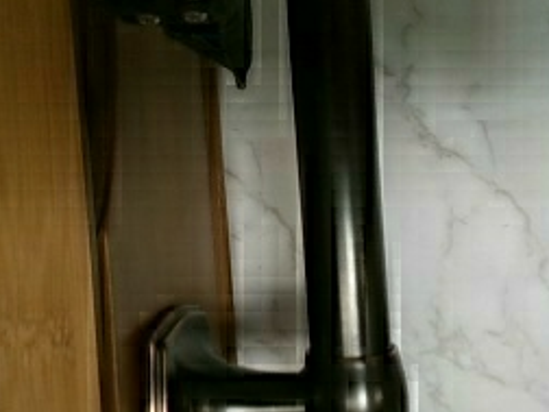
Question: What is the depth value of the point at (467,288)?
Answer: ~24.7cm

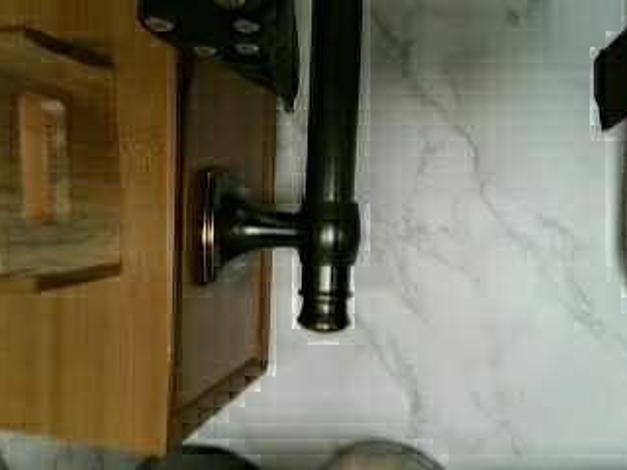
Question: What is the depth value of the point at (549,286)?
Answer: ~31.4cm

